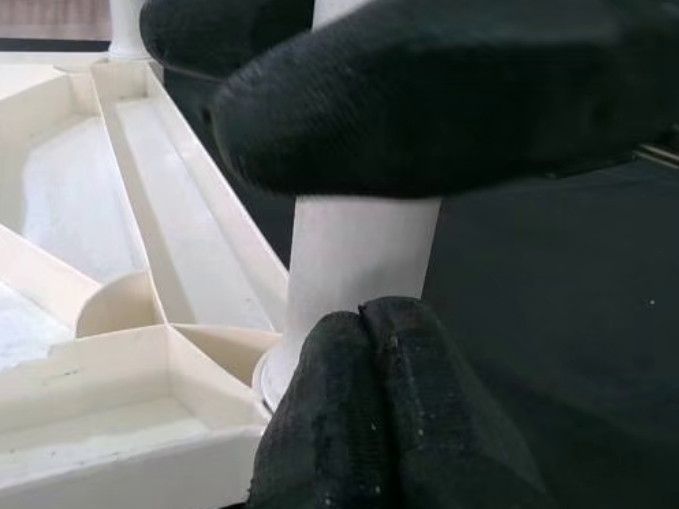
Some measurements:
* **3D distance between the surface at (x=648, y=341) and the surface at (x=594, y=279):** 6 cm
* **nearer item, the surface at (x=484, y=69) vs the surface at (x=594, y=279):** The surface at (x=484, y=69)
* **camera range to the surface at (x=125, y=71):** 44 cm
